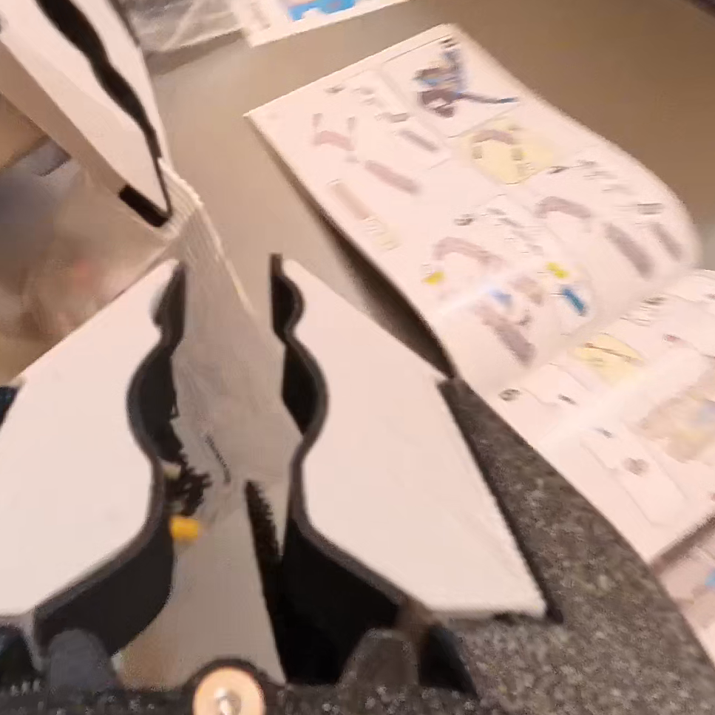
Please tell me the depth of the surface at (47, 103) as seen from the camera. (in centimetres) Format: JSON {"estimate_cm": 14.6}
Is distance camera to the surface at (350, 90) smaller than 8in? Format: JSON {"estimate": false}
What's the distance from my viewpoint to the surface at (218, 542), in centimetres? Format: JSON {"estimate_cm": 22.1}
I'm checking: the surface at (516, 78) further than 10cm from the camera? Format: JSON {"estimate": true}
